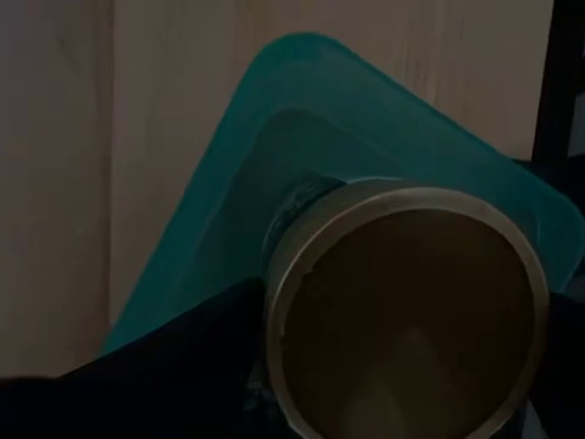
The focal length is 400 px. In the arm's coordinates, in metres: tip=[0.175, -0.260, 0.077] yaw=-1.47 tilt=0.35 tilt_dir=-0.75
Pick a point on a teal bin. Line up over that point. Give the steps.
Teal bin: at (322, 120)
Spot straight below the gripper: (379, 292)
Error right in the picture ≈ 0.002 m
Error up in the picture ≈ 0.058 m
Picture right, in the arm's axes = (cos(yaw), sin(yaw)) = (cos(-1.47), sin(-1.47)) = (0.101, -0.995)
Picture up, in the arm's axes = (-sin(yaw), cos(yaw)) = (0.995, 0.101)
Move = error right × picture right + error up × picture up = 0.002 × (0.101, -0.995) + 0.058 × (0.995, 0.101) = (0.058, 0.004) m
Target = tip + move = (0.175, -0.260) + (0.058, 0.004) = (0.233, -0.256) m
Length of the move = √(0.058² + 0.004²) = 0.058 m
Lined up before the move (within 0.02 m)? 0.058 ≥ 0.02, so no
